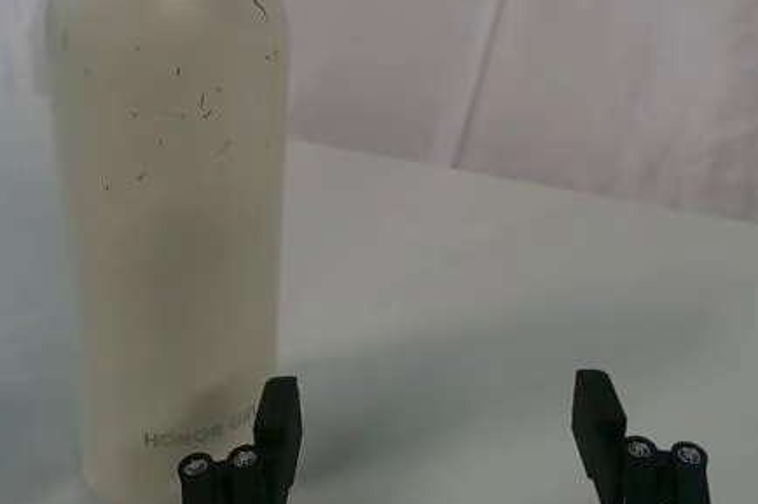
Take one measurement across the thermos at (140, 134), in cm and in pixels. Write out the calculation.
True size ≈ 6.1 cm
Edges: (56, 134), (285, 134)
Apparent size = 285 - 56 = 229 px
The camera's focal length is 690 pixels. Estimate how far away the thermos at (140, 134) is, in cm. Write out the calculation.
Depth = focal length · true size / apparent size = 690 · 6.1 / 229 = 18.4 cm
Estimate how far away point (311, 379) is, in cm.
30.2
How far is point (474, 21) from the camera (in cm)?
55.6
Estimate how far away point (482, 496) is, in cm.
25.2
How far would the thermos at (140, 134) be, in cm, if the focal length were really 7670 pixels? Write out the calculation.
Depth = focal length · true size / apparent size = 7670 · 6.1 / 229 = 204.3 cm
